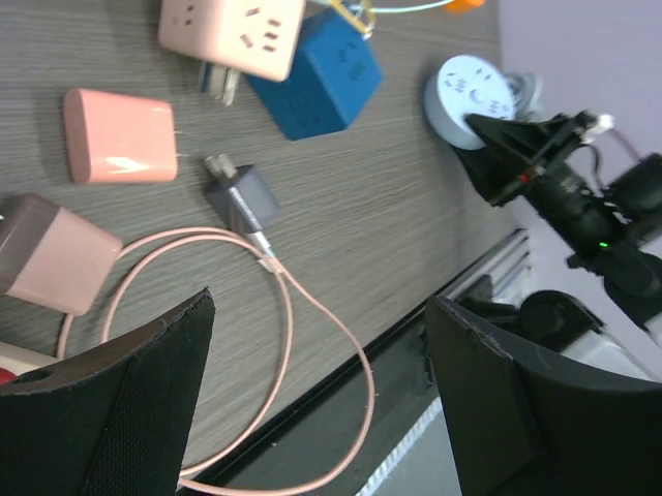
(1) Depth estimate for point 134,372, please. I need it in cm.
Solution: 8.4
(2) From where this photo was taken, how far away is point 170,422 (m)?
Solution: 0.103
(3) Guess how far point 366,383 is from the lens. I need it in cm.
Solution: 38.4
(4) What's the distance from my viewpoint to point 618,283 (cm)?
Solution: 39.1
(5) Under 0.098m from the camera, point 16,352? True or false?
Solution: False.
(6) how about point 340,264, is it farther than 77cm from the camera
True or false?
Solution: False.
